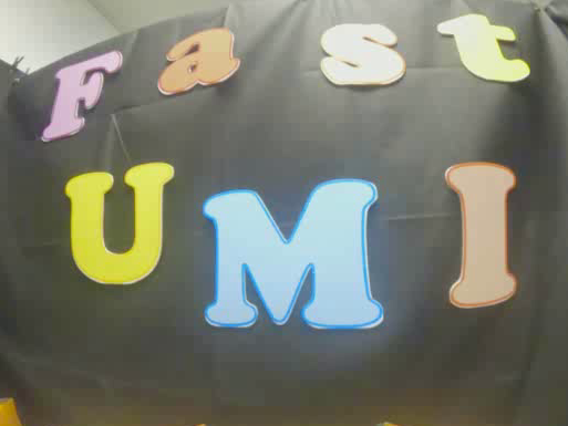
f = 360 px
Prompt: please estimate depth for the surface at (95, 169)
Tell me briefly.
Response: That's 0.798m.

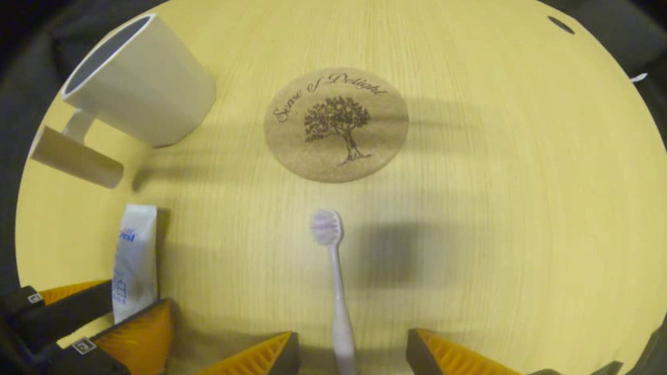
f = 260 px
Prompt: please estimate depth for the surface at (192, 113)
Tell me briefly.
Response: That's 0.147m.

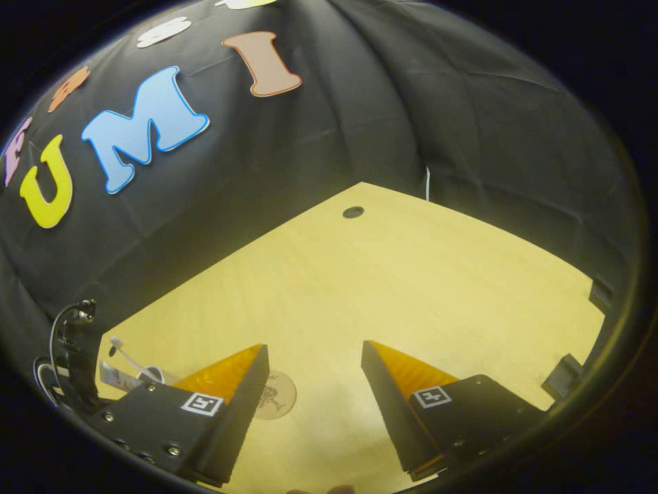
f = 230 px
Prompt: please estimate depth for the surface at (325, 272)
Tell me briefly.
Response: That's 0.374m.

